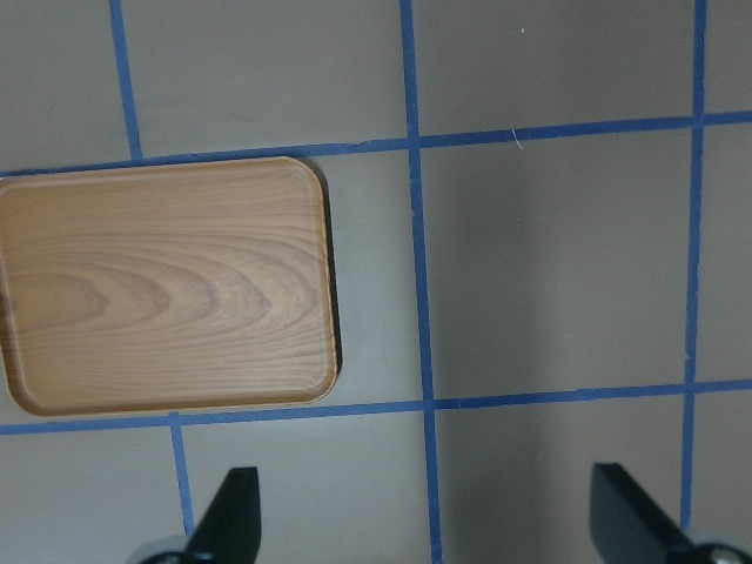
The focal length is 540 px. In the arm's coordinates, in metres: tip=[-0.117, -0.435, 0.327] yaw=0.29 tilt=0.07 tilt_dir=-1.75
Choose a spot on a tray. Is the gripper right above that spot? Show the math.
Tray: at (162, 287)
Going straight down, the gripper lands at: (405, 286)
Offset right in the image ≈ -0.218 m
Offset up in the image ≈ 0.001 m
Image right, in the arm's axes = (cos(yaw), sin(yaw)) = (cos(0.29), sin(0.29)) = (0.958, 0.286)
Image up, in the arm's axes = (-sin(yaw), cos(yaw)) = (-0.286, 0.958)
Move = offset right · image right + offset up · image up = -0.218 · (0.958, 0.286) + 0.001 · (-0.286, 0.958) = (-0.209, -0.061) m
New position = tip + move = (-0.117, -0.435) + (-0.209, -0.061) = (-0.326, -0.496) m
Distance to move = √((-0.209)² + (-0.061)²) = 0.218 m
Lined up (within 0.02 m)? 0.218 ≥ 0.02, so no
